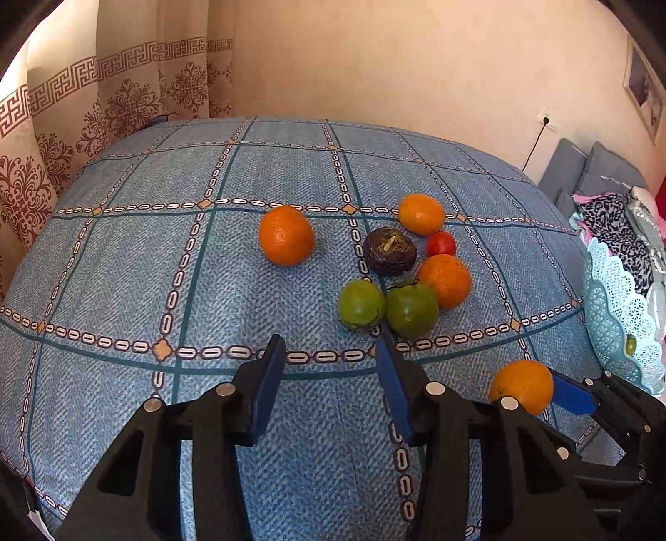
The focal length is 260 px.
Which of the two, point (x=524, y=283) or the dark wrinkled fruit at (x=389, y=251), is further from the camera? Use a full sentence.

Of point (x=524, y=283) and the dark wrinkled fruit at (x=389, y=251), the one sitting further away is point (x=524, y=283).

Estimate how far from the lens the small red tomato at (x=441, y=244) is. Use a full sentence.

Looking through the camera, the small red tomato at (x=441, y=244) is about 184 millimeters away.

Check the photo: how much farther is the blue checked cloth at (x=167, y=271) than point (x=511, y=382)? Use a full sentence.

The difference in camera distance, the blue checked cloth at (x=167, y=271) minus point (x=511, y=382), is 52 millimeters.

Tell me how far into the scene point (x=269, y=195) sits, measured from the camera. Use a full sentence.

Point (x=269, y=195) has a depth from the camera of 216 millimeters.

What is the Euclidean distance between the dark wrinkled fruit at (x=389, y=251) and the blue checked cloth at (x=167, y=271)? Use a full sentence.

As the crow flies, the dark wrinkled fruit at (x=389, y=251) to the blue checked cloth at (x=167, y=271) is 154 millimeters.

